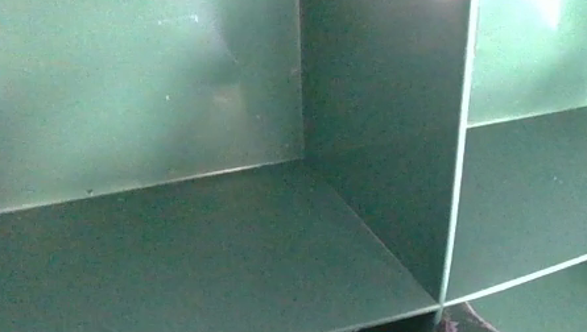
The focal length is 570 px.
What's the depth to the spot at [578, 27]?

168 mm

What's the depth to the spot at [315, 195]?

136 mm

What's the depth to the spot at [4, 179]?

132 mm

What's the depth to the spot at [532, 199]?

131 mm

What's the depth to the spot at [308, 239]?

120 mm

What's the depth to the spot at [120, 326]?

101 mm

